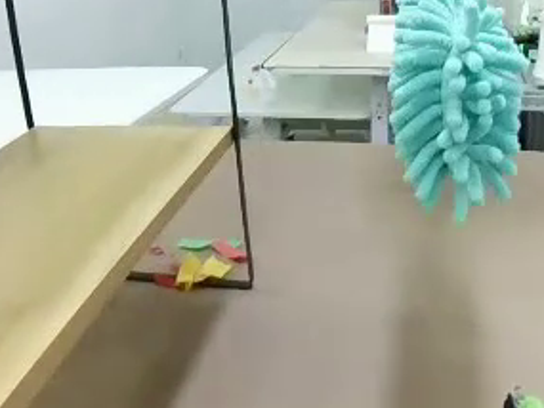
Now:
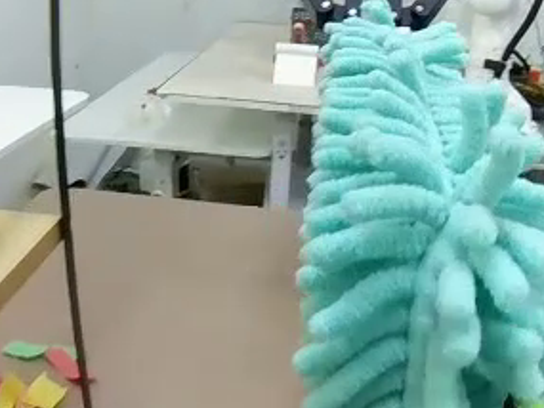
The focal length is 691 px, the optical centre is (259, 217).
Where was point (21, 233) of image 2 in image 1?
[204, 140]
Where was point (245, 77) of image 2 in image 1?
[341, 47]
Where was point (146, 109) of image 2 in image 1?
[253, 84]
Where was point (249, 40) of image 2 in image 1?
[341, 15]
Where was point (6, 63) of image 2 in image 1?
[121, 50]
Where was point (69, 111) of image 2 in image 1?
[194, 82]
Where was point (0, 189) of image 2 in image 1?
hidden
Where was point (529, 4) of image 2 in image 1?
out of view
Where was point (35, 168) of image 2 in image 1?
hidden
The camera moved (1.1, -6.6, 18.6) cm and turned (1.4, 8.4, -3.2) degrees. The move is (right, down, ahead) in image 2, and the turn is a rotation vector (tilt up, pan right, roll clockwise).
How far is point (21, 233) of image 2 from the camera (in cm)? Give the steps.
Same point in image 1: (204, 140)
Lens distortion: too large to triangulate
Depth by eye ≈ 36.7 cm
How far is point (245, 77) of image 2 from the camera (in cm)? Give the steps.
Same point in image 1: (341, 47)
Lens distortion: small
Without the rotation = (341, 47) rotated by (-1.4, -8.4, 3.2) degrees = (248, 68)
Disparity in y = 68 − 77 = -9 px, too small to triangulate
Depth by eye ≈ 175.0 cm
